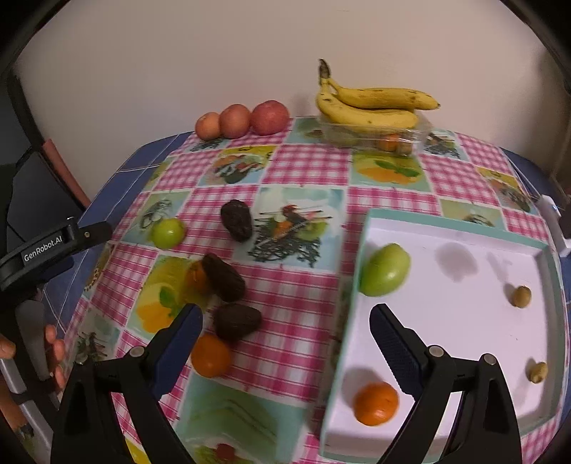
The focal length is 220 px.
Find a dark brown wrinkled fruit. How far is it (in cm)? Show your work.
Pixel: (225, 279)
Opposite edges: (203, 256), (240, 298)
Apparent size = √((240 - 203)² + (298 - 256)²) = 56 px
Real size ≈ 5.2 cm
Distance = focal length × real size / apparent size = 220 × 5.2 / 56 = 20.4 cm
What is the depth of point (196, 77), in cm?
39.1
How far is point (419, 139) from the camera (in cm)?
25.2
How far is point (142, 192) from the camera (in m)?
0.383
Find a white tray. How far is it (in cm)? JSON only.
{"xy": [464, 268], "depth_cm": 17.4}
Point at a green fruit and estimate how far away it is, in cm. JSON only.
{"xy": [387, 268], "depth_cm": 16.2}
